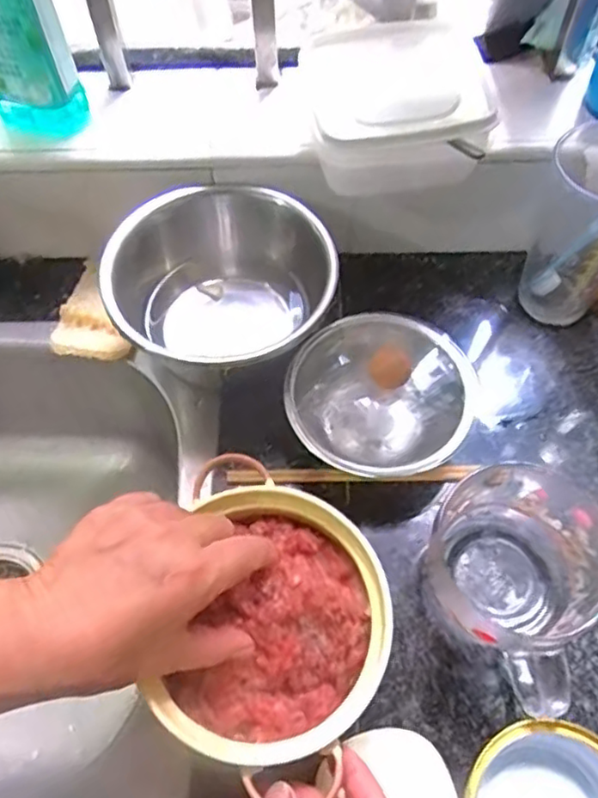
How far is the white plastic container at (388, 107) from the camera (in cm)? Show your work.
Edges: (309, 107), (497, 107)
Real size ≈ 14.4 cm
Apparent size = 497 - 309 = 188 px
Focal length ≈ 640 px
Depth = focal length · real size / apparent size = 640 · 14.4 / 188 = 49.0 cm
